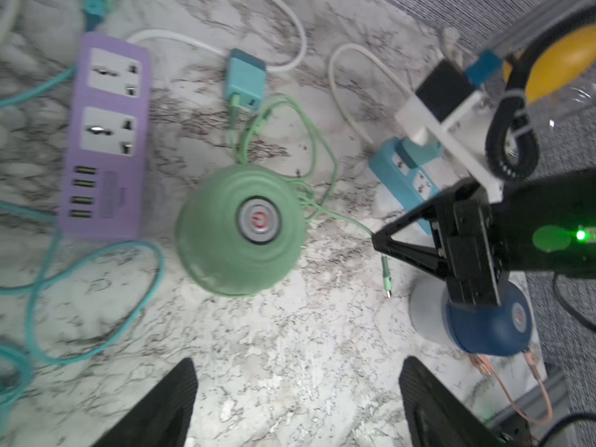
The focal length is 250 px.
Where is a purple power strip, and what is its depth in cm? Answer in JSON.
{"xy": [106, 135], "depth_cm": 18.9}
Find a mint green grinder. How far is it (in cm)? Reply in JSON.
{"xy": [238, 239], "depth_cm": 14.2}
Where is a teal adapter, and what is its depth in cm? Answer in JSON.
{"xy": [244, 81], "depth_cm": 26.1}
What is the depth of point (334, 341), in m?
0.290
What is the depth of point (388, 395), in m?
0.314
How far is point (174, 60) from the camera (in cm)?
25.3
